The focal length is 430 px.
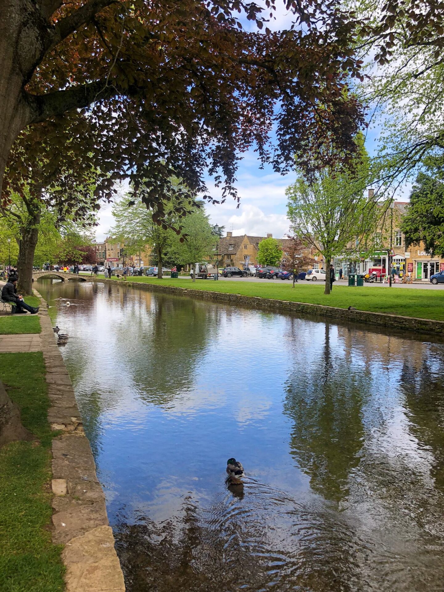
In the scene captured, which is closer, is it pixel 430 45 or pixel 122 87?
pixel 122 87

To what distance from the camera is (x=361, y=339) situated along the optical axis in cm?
1416

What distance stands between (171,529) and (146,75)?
6.19 meters

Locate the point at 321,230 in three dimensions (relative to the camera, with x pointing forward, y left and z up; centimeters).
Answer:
(2906, -673, 442)

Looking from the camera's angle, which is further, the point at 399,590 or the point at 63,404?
the point at 63,404

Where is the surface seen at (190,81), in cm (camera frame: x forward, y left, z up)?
(692, 51, 344)

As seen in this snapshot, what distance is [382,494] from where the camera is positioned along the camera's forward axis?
15.5 feet

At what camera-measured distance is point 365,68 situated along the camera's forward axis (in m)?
13.1

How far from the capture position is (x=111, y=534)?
3.18 metres

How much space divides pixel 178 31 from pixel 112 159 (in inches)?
92.9

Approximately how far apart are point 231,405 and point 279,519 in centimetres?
336

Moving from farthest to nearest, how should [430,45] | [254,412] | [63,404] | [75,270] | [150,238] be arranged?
1. [75,270]
2. [150,238]
3. [430,45]
4. [254,412]
5. [63,404]

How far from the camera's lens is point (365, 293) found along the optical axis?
29594 millimetres

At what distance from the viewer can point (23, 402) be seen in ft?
19.4

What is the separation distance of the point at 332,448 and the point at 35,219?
66.6ft

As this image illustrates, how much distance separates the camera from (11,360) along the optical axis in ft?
28.4

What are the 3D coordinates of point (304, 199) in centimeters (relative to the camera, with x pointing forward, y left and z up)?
(2964, -565, 660)

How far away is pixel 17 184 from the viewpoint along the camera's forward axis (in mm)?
8555

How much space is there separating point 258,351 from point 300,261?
23455 mm

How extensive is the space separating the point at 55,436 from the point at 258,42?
7.08 m

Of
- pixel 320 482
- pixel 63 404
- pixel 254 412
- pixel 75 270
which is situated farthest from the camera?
pixel 75 270

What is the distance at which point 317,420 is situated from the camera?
22.8 ft

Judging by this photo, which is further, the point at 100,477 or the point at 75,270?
the point at 75,270
